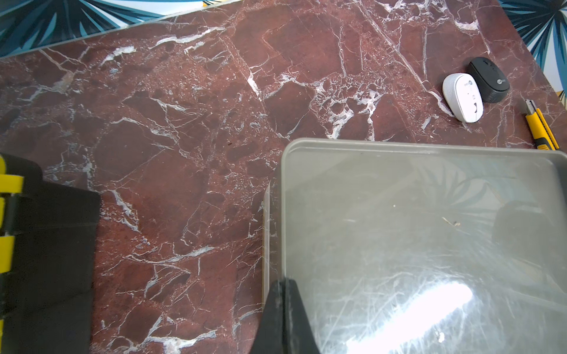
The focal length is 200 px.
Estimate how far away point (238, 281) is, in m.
0.287
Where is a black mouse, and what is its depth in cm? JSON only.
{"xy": [489, 80], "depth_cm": 39.7}
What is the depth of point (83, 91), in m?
0.305
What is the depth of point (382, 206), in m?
0.134
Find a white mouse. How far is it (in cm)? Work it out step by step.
Position in the image: (463, 97)
Opposite edges: (454, 73), (471, 122)
Size in the image = sqrt((471 - 454)^2 + (122 - 73)^2) = 52 px
Physical size: about 9.6 cm
Distance = focal length * physical size / size in the image = 200 * 9.6 / 52 = 36.9 cm
